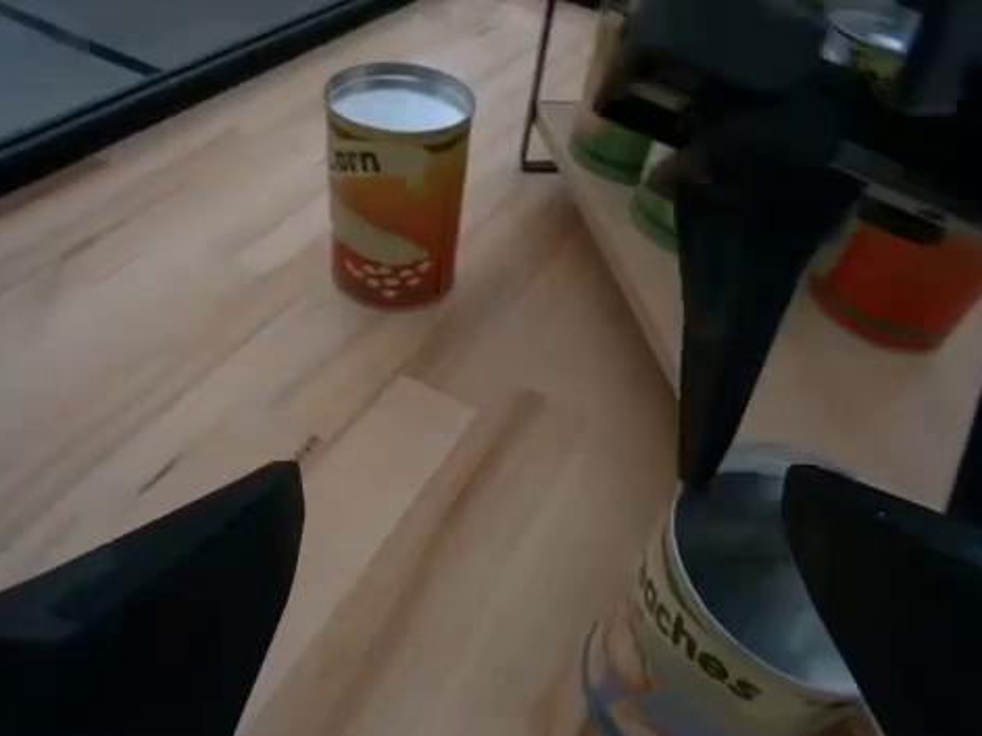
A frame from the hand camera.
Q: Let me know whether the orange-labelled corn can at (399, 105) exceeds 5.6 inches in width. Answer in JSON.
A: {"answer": false}
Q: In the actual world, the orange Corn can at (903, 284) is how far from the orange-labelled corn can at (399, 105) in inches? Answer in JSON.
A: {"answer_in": 9.2}
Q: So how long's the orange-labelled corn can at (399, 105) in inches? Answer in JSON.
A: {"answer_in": 4.6}
